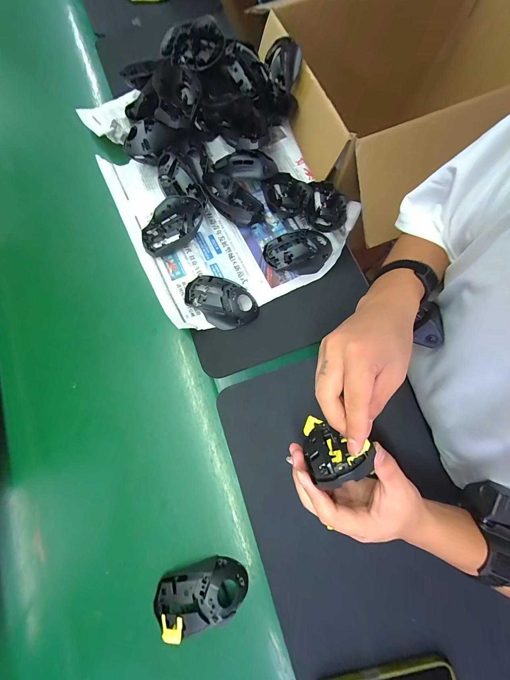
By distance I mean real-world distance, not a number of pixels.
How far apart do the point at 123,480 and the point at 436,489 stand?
1.461 feet

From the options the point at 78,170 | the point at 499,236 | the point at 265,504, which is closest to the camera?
the point at 499,236

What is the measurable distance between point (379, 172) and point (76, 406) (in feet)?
2.282

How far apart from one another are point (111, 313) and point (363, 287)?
0.420m

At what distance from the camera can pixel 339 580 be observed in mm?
352

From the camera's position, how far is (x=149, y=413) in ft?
1.398

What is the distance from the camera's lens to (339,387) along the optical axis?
229mm

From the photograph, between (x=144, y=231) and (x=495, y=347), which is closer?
(x=495, y=347)

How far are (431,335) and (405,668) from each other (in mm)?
399

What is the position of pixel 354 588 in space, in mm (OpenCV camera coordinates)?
(130, 324, 350)

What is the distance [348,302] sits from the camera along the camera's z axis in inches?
18.06

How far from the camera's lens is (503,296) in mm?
225

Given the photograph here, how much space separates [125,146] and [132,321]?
29.1 centimetres

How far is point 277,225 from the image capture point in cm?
47.2

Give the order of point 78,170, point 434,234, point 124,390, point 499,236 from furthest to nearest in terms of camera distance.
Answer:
point 78,170
point 124,390
point 434,234
point 499,236

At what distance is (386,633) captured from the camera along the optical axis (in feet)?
1.099

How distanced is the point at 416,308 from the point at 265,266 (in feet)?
0.821

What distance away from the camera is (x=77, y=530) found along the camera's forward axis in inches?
14.66

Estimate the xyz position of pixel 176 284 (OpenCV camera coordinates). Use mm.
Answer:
(-128, -91, 441)

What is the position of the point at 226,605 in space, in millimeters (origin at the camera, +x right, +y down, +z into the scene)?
(-36, 334, 337)

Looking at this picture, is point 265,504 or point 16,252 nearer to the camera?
point 265,504

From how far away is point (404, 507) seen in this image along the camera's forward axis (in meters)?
0.244

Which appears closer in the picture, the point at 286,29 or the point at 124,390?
the point at 124,390
